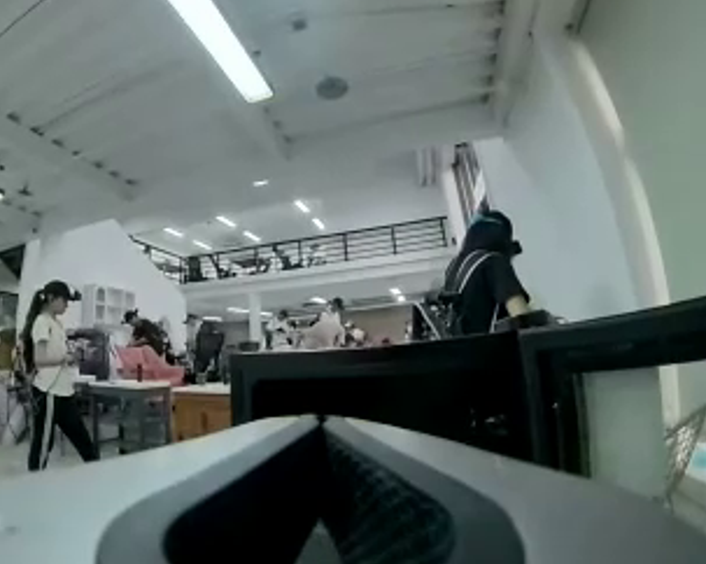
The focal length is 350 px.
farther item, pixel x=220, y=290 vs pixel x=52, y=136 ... pixel x=220, y=290
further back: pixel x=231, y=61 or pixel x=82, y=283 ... pixel x=82, y=283
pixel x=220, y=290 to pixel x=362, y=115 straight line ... 12.6 ft
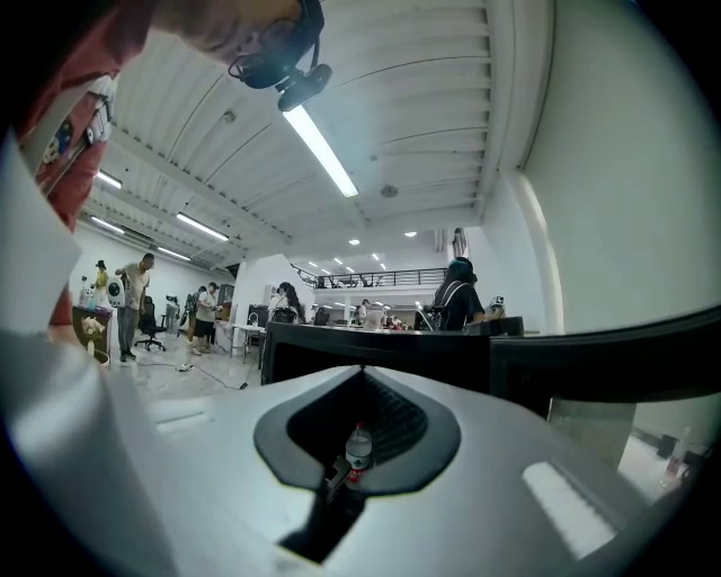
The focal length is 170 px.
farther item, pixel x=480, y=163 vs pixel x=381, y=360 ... pixel x=480, y=163
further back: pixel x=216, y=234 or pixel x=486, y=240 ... pixel x=216, y=234
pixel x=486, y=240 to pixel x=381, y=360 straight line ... 9.3 ft
